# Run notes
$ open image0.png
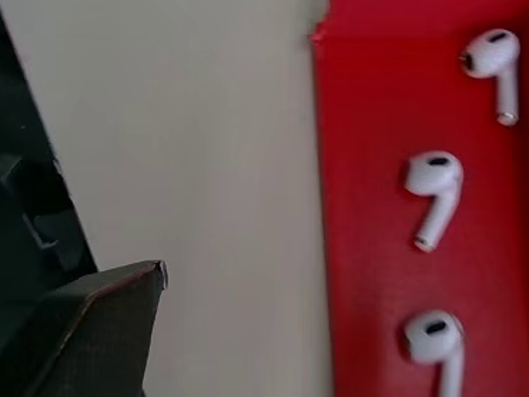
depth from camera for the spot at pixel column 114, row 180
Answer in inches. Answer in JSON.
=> {"result_in": 9.1}
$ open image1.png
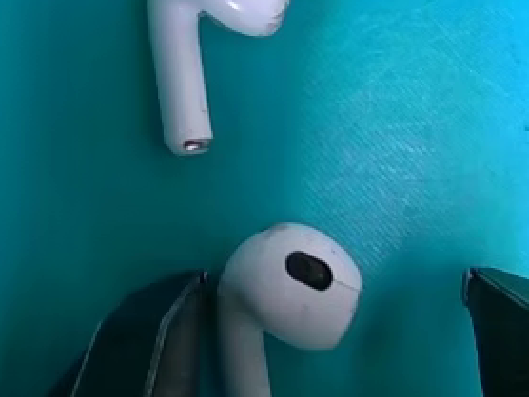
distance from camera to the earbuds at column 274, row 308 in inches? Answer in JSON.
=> {"result_in": 3.7}
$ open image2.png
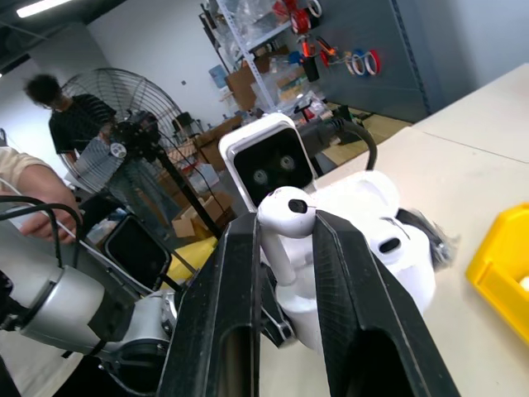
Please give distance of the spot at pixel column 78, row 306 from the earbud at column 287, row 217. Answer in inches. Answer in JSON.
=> {"result_in": 9.9}
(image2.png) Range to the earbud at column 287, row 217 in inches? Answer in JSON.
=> {"result_in": 3.8}
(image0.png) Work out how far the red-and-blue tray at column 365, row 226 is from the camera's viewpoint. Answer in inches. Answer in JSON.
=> {"result_in": 8.9}
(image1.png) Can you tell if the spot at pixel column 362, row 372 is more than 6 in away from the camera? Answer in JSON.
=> {"result": false}
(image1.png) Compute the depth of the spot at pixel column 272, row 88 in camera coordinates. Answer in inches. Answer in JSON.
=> {"result_in": 3.9}
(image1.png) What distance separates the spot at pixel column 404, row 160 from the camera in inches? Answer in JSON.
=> {"result_in": 4.0}
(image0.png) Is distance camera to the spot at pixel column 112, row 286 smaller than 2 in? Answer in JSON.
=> {"result": false}
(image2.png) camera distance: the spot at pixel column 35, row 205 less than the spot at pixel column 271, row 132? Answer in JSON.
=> {"result": false}
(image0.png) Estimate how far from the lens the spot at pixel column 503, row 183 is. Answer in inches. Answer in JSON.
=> {"result_in": 9.2}
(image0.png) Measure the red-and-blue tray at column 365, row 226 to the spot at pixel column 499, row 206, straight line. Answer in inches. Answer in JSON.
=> {"result_in": 2.4}
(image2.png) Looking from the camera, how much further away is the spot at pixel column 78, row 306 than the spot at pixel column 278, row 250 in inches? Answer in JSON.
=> {"result_in": 6.3}
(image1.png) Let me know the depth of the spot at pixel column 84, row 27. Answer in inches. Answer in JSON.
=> {"result_in": 3.8}
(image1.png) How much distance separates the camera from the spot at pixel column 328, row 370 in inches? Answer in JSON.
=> {"result_in": 3.9}
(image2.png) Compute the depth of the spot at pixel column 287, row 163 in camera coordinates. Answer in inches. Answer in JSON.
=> {"result_in": 7.4}
